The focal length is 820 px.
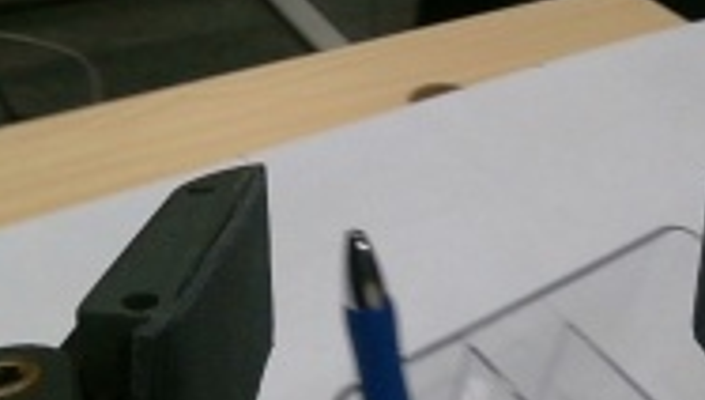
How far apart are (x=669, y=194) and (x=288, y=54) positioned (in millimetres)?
1404

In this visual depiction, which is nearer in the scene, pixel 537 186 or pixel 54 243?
pixel 54 243

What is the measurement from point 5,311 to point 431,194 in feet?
0.64

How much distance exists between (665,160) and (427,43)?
19.0 cm

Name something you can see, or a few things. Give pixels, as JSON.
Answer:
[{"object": "pen", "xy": [382, 375]}]

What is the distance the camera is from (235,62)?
67.47 inches

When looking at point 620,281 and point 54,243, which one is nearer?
point 620,281

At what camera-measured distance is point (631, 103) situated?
484mm

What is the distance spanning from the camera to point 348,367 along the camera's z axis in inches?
12.62

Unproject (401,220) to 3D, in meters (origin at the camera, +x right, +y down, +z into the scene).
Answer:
(0.024, 0.010, 0.388)

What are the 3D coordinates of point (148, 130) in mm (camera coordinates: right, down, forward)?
(-109, -38, 460)

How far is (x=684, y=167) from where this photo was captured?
438 mm

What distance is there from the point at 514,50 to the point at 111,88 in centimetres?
119.3

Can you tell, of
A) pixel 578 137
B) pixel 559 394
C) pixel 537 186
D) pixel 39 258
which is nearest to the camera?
pixel 559 394

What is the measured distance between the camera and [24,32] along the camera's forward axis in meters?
1.72

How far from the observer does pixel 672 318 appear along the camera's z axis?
0.855 ft

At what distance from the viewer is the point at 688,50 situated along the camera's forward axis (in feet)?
1.77

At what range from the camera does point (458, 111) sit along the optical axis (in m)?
0.46
